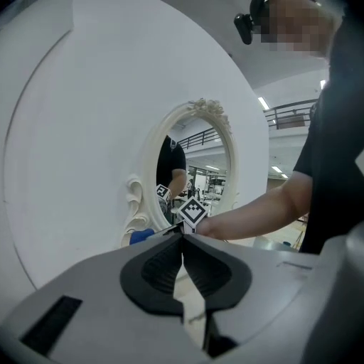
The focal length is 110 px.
Of point 107,143 and point 274,146, which has the smaller depth? Point 107,143
Find the distance between the cloth @ 140,237 and point 145,86. 52.9cm
Which is farther out, the cloth @ 140,237 or point 113,239? Point 113,239
